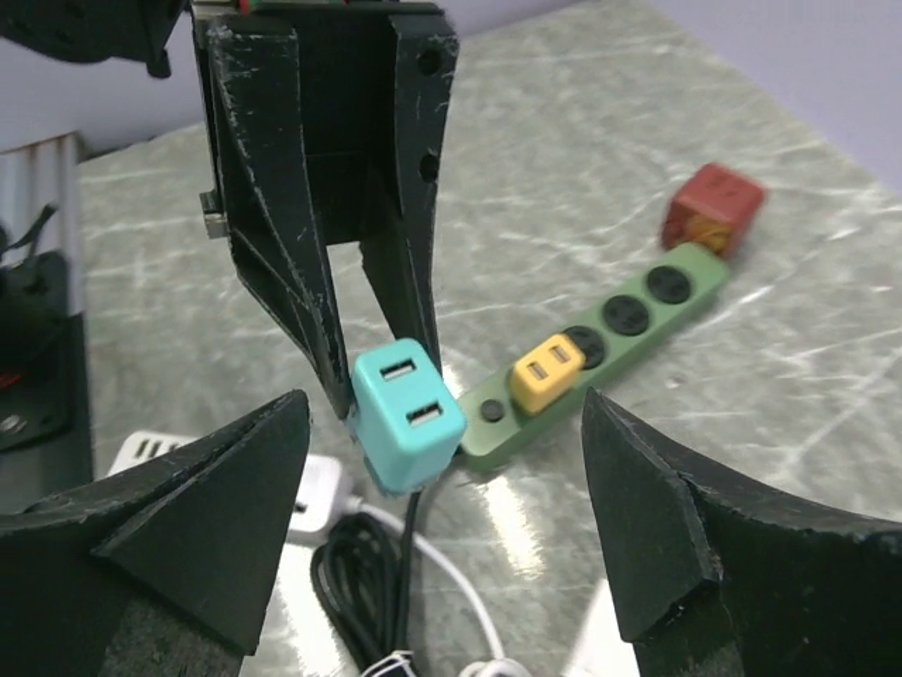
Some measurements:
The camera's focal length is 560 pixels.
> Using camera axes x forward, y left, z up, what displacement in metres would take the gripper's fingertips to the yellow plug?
(0.184, -0.054, -0.005)
